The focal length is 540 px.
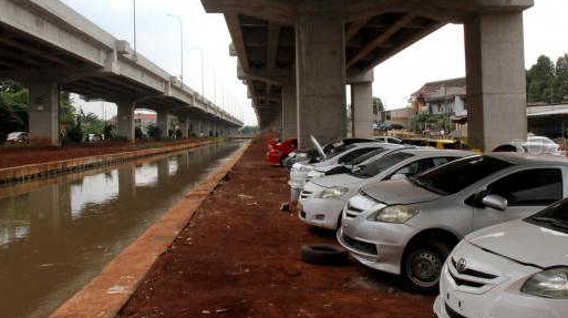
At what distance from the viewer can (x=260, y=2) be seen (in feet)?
64.8

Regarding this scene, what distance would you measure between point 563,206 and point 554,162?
169cm

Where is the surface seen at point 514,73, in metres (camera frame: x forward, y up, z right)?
(19.75, 3.19, 8.63)

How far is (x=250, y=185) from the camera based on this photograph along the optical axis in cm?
1709

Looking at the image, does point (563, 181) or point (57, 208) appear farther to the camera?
point (57, 208)

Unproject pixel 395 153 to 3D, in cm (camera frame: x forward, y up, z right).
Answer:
(930, 10, 195)

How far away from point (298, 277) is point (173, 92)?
210ft

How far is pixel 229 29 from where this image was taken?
27550 mm

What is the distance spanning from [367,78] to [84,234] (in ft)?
133

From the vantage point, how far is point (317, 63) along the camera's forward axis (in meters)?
20.5

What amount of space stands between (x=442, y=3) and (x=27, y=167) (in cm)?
1828

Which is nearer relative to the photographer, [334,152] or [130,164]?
[334,152]

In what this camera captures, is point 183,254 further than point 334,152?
No

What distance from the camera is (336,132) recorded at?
68.9 feet

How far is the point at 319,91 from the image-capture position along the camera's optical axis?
2066cm

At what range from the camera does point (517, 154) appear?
6.70m

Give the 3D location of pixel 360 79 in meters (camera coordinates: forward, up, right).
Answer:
(48.55, 7.27, 6.96)

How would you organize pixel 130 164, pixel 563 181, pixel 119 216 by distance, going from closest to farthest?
pixel 563 181, pixel 119 216, pixel 130 164

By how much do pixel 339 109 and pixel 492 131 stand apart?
19.0 feet

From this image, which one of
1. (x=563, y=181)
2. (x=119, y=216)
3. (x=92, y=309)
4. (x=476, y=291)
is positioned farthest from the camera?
(x=119, y=216)

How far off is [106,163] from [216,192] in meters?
20.2

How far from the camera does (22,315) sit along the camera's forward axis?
592 cm

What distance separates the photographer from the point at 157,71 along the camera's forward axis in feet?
189
